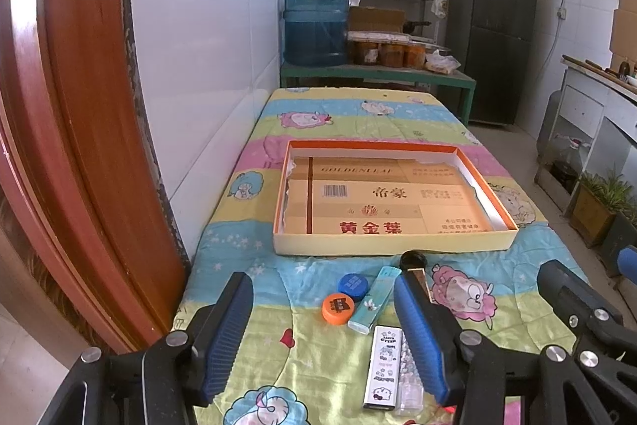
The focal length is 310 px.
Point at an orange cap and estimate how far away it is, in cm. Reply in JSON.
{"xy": [337, 307], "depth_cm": 27.1}
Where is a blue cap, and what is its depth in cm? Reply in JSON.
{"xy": [354, 285], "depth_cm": 29.3}
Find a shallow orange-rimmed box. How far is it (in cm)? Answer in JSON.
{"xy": [354, 244], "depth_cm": 32.5}
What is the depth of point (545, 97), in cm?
182.8
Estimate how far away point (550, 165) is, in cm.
139.4
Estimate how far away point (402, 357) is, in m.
0.224
